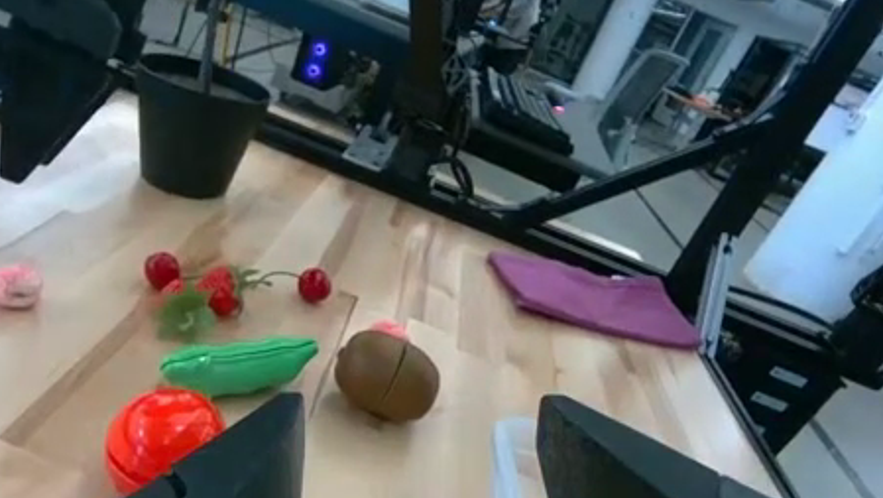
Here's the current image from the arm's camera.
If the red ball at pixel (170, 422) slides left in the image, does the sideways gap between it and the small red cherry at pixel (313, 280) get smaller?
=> No
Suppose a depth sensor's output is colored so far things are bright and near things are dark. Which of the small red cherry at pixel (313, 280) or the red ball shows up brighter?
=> The small red cherry
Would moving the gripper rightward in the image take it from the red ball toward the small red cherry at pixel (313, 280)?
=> Yes
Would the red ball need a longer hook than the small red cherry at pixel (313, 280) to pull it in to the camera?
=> No
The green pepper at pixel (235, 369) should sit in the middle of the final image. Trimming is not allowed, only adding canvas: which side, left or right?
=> Left
